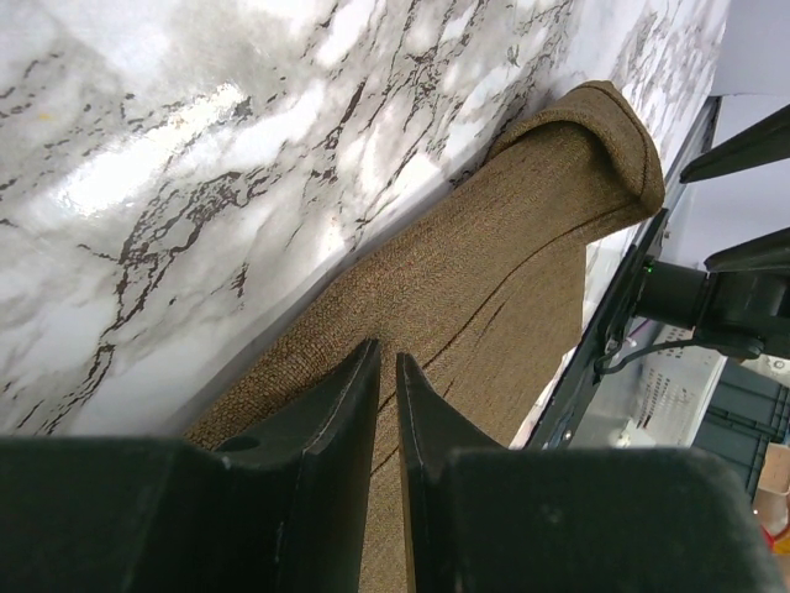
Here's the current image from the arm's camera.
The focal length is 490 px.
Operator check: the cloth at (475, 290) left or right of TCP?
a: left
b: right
b
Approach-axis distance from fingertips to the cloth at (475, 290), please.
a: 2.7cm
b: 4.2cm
b
